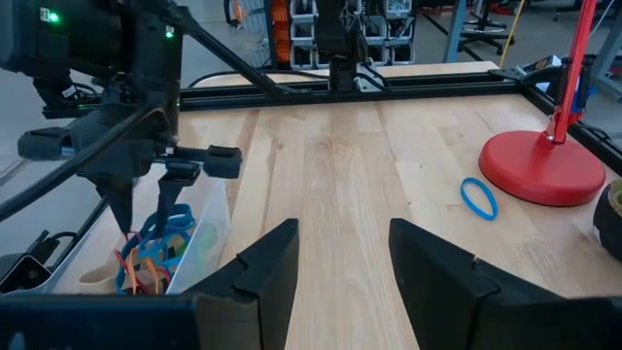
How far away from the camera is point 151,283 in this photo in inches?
12.05

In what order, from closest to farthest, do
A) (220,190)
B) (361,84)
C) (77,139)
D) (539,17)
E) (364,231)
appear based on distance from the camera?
1. (77,139)
2. (220,190)
3. (364,231)
4. (361,84)
5. (539,17)

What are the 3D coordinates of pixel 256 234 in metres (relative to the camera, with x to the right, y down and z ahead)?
(-0.070, 0.072, 0.388)

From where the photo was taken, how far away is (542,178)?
399 millimetres

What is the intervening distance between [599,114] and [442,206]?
256.8cm

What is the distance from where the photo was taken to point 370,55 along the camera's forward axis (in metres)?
2.237

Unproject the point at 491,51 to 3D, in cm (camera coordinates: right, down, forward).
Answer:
(173.7, -121.9, 302.4)

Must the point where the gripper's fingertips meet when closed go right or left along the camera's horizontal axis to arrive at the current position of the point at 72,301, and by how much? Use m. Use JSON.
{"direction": "left", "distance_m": 0.037}

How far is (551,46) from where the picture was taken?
2939 millimetres

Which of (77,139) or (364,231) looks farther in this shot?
(364,231)

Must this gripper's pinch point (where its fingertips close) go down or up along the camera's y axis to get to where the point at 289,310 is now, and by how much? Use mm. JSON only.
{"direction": "down", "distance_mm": 19}

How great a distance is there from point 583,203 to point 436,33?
3486mm

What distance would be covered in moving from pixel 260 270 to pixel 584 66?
1.692 feet

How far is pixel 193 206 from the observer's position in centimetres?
43.2

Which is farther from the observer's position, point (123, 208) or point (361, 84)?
point (361, 84)

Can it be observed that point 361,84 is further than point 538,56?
No

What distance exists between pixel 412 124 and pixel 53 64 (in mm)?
506

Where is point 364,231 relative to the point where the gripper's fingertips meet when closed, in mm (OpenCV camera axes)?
(53, 49, 273)

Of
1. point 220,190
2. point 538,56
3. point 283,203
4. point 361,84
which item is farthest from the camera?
point 538,56

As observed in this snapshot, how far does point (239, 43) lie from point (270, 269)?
3.567 metres

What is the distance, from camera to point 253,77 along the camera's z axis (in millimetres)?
620

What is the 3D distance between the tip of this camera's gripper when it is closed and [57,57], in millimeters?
220

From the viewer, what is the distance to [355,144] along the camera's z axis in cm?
52.8

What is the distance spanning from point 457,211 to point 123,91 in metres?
0.386

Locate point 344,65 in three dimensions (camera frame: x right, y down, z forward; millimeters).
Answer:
(63, -219, 621)

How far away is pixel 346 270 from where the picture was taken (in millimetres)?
342

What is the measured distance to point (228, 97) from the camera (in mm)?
662
